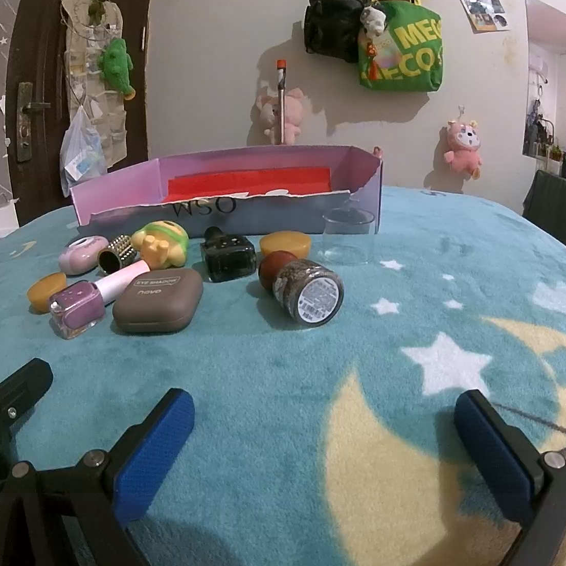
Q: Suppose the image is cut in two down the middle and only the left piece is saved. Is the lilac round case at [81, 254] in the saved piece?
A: yes
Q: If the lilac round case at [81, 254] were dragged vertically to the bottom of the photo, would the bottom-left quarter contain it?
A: yes
